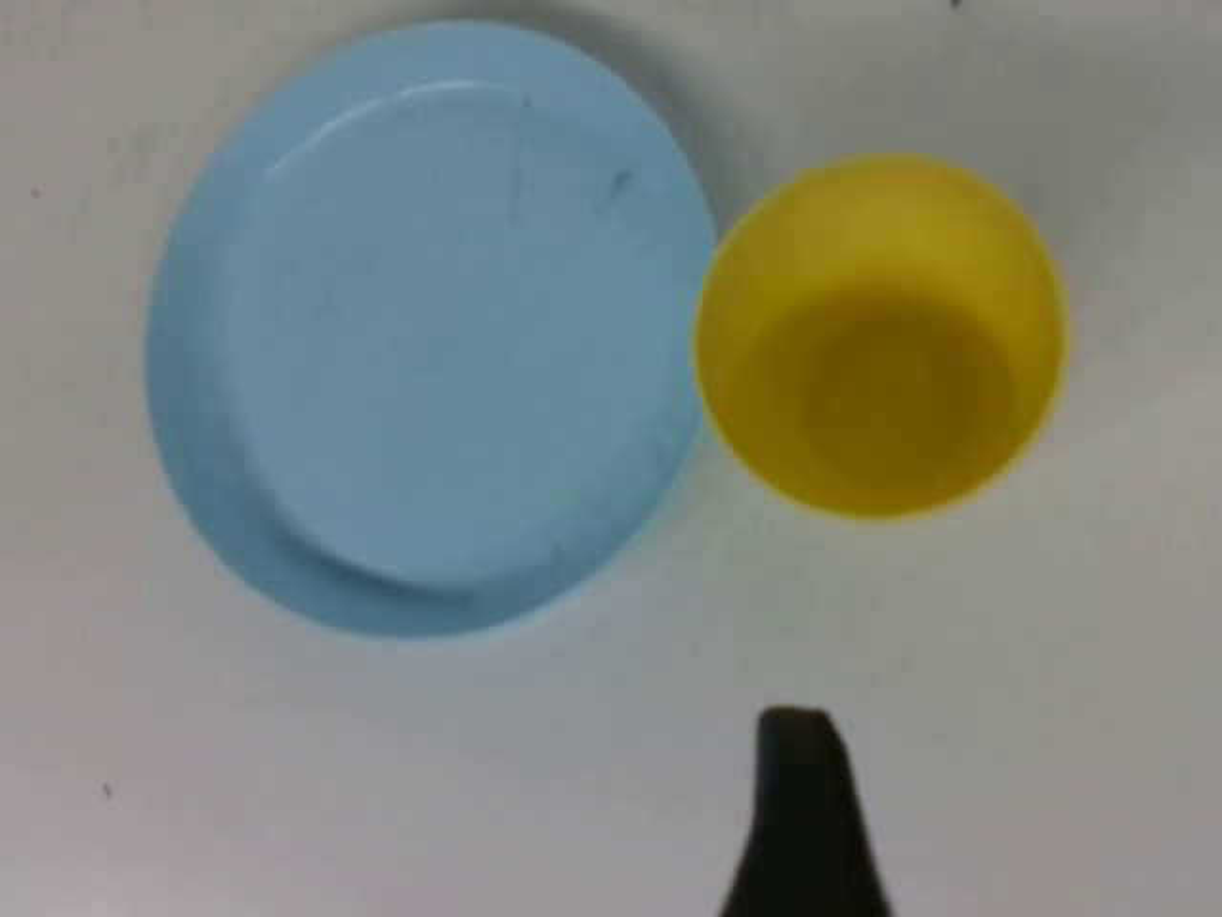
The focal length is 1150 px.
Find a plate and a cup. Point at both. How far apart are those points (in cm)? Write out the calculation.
Plate: pixel (422, 392), depth ≈ 36.1 cm
Cup: pixel (881, 325), depth ≈ 32.0 cm
Offset across the image ≈ 13.4 cm
Depth offset = 36.1 - 32.0 = 4.1 cm
Total distance = √(offset across the image² + depth offset²) = √(13.4² + 4.1²) = 14.0 cm
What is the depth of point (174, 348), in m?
0.384
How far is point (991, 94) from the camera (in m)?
0.322
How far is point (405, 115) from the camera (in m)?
0.372
